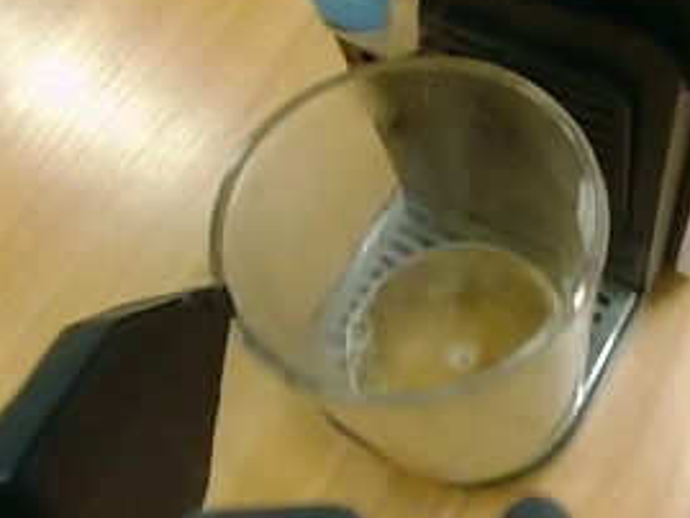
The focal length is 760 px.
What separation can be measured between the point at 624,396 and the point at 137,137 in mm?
204

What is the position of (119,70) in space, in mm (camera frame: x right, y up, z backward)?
(-84, 72, -334)

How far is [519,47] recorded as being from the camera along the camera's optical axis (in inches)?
5.94

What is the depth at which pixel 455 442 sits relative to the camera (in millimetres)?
162

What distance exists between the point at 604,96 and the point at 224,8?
0.223 metres

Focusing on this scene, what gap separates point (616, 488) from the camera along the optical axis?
20.8 cm

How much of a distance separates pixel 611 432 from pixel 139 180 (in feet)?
0.630

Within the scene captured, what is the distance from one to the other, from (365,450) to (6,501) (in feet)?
0.534

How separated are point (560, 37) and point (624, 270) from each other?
0.084m

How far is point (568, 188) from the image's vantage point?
144 mm

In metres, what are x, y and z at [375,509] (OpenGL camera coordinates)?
(0.008, -0.074, -0.225)

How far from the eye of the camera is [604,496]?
0.683 ft

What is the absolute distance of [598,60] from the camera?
0.141m

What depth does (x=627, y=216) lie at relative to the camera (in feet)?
0.587

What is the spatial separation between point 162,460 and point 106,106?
24.4cm

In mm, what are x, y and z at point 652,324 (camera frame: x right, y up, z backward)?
(97, -20, -229)

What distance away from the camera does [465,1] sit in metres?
0.148

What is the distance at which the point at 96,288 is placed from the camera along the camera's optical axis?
11.33 inches
